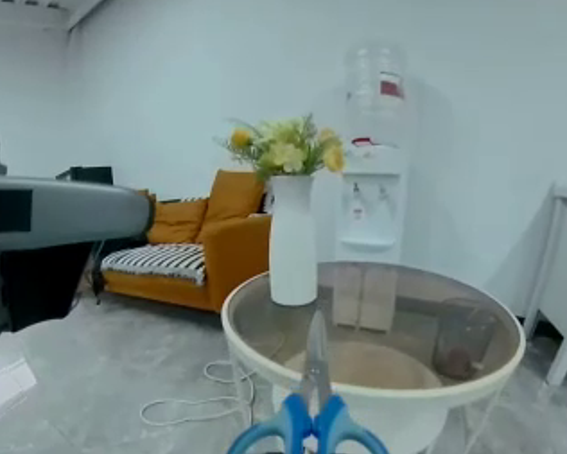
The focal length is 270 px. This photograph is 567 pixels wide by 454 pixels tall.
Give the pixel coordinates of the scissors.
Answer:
[307, 436]

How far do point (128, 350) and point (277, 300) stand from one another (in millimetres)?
1096

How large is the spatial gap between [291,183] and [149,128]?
2163mm

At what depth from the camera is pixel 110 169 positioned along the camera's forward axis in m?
2.48

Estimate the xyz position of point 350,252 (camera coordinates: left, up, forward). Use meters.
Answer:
(-0.307, -0.107, 1.223)

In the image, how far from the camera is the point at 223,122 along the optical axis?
1.87 meters

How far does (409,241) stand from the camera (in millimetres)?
1401

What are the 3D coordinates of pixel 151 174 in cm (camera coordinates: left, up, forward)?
(108.6, 47.1, 225.5)

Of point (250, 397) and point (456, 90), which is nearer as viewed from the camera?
point (250, 397)

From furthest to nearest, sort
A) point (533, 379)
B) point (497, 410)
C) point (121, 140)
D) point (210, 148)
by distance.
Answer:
point (121, 140) → point (210, 148) → point (533, 379) → point (497, 410)

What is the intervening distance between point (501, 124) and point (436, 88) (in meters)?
0.36

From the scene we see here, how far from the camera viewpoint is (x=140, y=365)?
3.412 ft

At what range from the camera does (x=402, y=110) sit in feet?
3.84

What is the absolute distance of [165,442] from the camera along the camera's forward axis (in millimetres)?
618

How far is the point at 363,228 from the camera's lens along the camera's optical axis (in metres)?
1.21

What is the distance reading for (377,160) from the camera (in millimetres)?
1138

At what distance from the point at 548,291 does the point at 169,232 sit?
87.48 inches

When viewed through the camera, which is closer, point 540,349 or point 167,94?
point 540,349
